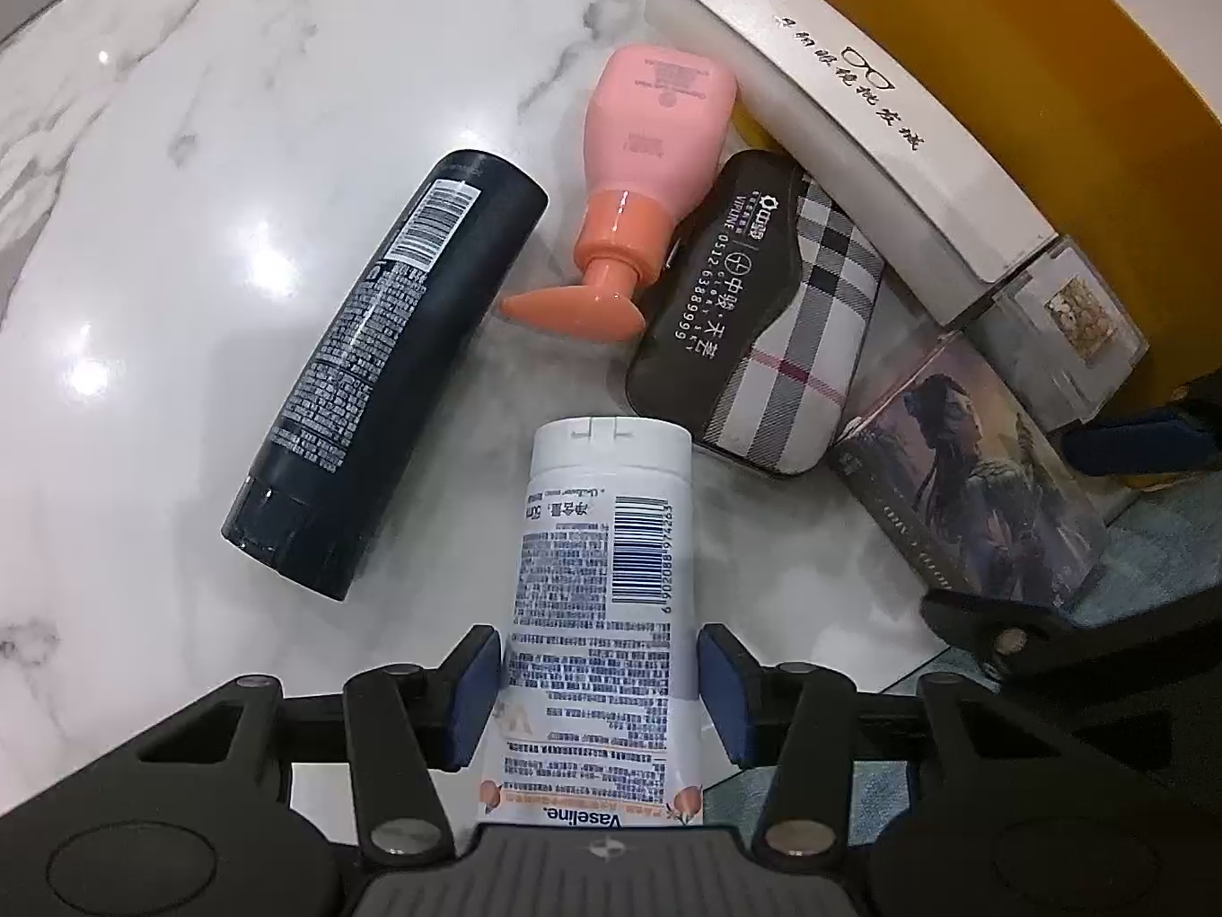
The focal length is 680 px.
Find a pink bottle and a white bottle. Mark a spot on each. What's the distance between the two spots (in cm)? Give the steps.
Pink bottle: pixel (659, 107), depth ~ 17.5 cm
White bottle: pixel (594, 719), depth ~ 13.9 cm
Offset across the image ~ 16.2 cm
Depth offset = 17.5 - 13.9 = 3.6 cm
Distance = sqrt(offset across the image**2 + depth offset**2) = sqrt(16.2**2 + 3.6**2) = 16.6 cm
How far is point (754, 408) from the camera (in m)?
0.18
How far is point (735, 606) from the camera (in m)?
0.19
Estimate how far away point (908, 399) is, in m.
0.17
